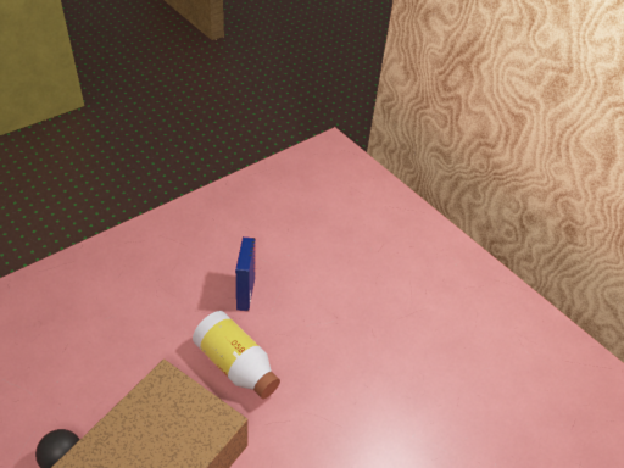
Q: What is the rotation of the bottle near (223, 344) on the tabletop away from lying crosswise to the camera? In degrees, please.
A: 46
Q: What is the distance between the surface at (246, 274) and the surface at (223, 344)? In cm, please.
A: 9
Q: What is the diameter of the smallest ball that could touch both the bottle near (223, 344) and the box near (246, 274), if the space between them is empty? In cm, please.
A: 3
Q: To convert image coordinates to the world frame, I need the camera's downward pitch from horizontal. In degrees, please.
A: 47
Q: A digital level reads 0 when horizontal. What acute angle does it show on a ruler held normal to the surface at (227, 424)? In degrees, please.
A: 90
